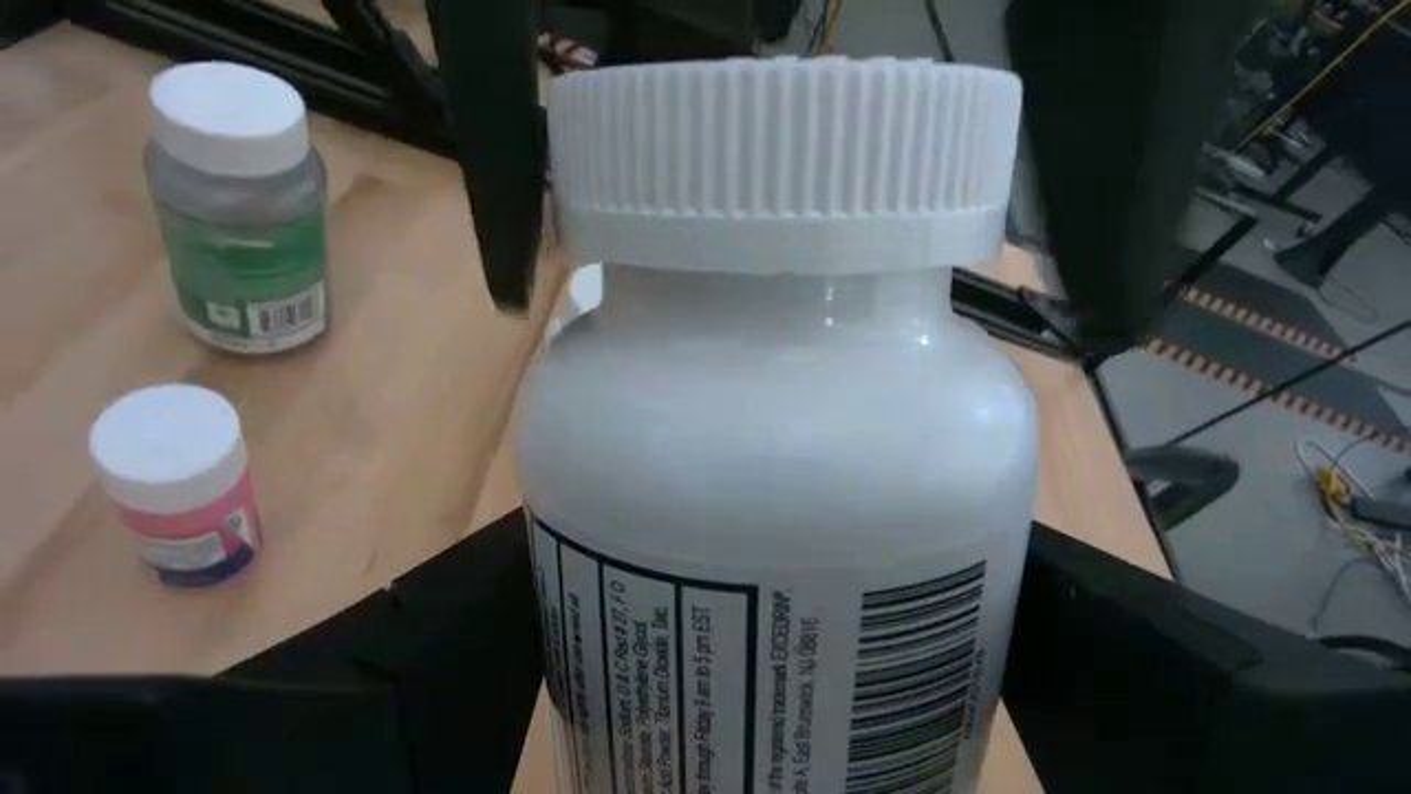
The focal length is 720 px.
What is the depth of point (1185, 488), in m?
0.504
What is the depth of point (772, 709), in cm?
7.1
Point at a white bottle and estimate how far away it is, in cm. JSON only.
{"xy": [781, 428], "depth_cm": 6.6}
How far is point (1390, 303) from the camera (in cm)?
365.4
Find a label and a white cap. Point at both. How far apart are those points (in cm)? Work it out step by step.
Label: at (801, 682), depth ≈ 7.0 cm
White cap: at (785, 164), depth ≈ 6.2 cm
Difference across the image ≈ 4.8 cm
Depth difference = 7.0 − 6.2 = 0.8 cm
Total distance = √(difference across the image² + depth difference²) = √(4.8² + 0.8²) = 4.9 cm
